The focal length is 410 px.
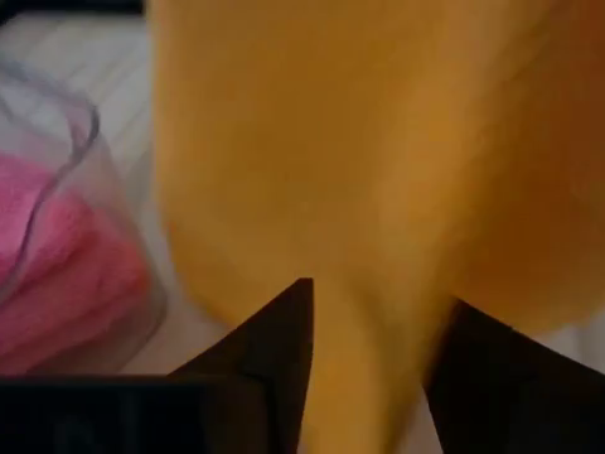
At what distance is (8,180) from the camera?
7.23 inches

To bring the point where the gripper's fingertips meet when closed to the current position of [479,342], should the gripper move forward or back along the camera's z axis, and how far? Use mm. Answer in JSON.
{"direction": "back", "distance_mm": 40}

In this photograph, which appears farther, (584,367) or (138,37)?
(138,37)

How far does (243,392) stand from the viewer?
0.048 m

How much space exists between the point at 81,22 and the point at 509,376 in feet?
1.746

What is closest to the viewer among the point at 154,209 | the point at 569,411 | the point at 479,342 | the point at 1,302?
the point at 569,411

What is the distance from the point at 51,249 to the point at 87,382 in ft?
0.475

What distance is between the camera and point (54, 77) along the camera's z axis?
37.8 cm

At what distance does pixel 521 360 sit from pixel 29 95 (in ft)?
1.385

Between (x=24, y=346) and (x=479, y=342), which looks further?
(x=24, y=346)

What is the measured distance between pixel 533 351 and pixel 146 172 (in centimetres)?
27.0

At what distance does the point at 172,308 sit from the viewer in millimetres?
215

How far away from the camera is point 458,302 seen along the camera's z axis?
0.279ft

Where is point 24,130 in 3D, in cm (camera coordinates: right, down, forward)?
(-21.3, -7.4, 32.7)

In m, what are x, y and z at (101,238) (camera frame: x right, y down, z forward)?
(-0.084, 0.005, 0.177)

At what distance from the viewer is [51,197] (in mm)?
171

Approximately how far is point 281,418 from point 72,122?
0.335m

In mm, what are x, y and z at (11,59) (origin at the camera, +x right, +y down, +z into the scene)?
(-274, -158, 404)

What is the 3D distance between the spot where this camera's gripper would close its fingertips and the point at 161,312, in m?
0.140

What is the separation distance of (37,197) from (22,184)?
0.047 feet

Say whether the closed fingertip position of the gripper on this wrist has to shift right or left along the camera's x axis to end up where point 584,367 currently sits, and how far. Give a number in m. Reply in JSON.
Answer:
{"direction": "right", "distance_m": 0.025}

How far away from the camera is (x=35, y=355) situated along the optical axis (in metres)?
0.161

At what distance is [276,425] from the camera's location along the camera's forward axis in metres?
0.064

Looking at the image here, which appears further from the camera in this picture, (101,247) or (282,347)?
(101,247)

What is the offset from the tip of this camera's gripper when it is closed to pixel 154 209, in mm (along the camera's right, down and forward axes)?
(-110, -31, 153)

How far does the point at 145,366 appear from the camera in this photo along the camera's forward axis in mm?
196

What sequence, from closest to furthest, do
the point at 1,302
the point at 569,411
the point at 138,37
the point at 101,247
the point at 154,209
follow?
the point at 569,411 → the point at 1,302 → the point at 101,247 → the point at 154,209 → the point at 138,37
